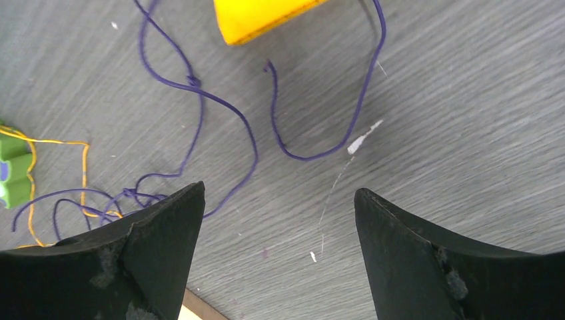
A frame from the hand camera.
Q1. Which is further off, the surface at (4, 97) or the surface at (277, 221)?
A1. Farther: the surface at (4, 97)

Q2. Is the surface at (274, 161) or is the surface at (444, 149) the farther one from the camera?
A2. The more distant is the surface at (274, 161).

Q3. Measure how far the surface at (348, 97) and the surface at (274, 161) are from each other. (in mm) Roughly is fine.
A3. Estimated: 58 millimeters.

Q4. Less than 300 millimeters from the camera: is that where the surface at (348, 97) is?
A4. yes

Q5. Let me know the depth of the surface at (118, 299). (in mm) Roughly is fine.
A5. The camera is 74 millimeters from the surface at (118, 299).

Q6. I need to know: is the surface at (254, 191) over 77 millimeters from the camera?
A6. yes

